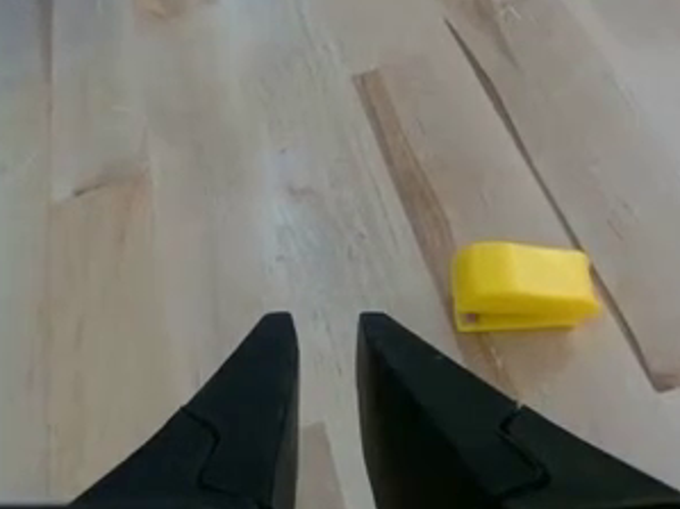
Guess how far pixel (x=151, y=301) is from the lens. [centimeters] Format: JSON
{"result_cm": 25.3}
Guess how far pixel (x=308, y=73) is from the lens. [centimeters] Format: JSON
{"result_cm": 30.1}
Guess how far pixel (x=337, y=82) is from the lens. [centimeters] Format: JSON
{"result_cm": 29.4}
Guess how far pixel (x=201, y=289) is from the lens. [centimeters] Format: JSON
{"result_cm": 25.1}
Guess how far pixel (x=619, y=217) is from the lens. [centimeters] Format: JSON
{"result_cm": 23.5}
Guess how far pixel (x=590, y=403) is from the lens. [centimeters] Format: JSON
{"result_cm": 20.5}
